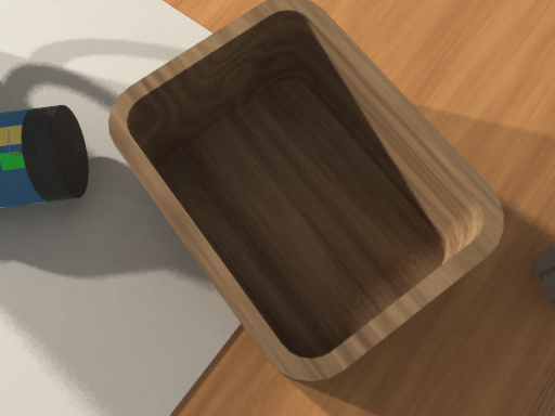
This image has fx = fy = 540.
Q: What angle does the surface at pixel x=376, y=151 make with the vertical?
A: Approximately 0 degrees.
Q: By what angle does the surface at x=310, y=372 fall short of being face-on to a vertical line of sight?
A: Approximately 0 degrees.
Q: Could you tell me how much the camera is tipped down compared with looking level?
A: Approximately 72 degrees.
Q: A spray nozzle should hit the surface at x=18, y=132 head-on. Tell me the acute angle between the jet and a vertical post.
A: Approximately 4 degrees.
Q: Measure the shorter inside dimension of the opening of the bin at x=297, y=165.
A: Approximately 10 cm.
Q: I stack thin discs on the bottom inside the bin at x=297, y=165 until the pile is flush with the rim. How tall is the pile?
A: Approximately 6 cm.
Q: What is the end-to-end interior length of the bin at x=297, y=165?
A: Approximately 14 cm.
